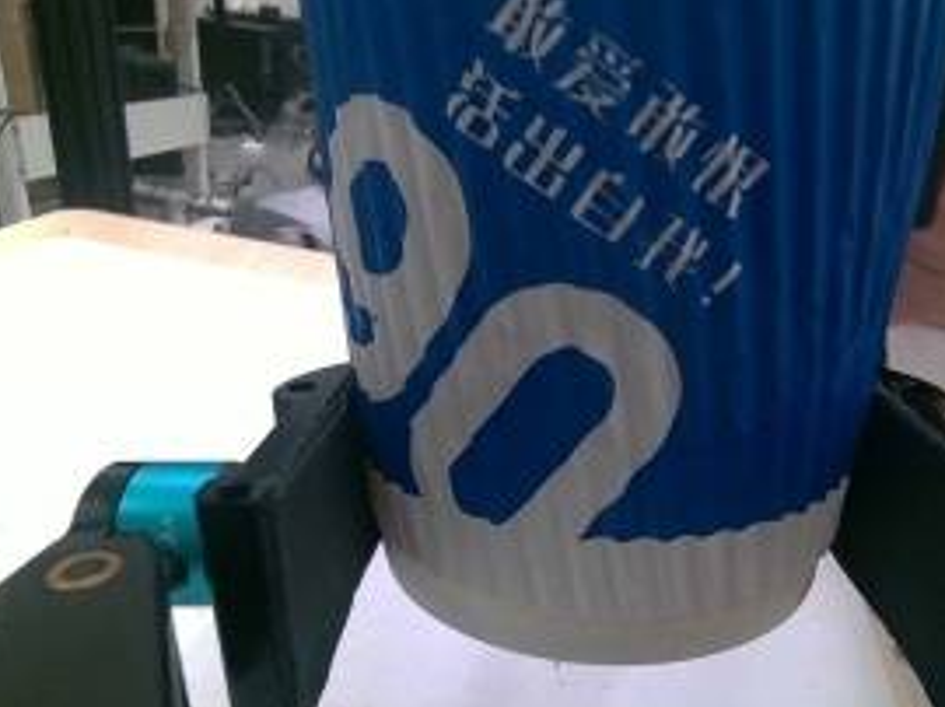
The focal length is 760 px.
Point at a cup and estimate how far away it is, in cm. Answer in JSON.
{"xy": [628, 159], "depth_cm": 6.5}
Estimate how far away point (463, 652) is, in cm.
24.6
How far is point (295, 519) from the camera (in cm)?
7.8
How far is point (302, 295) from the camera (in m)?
0.484
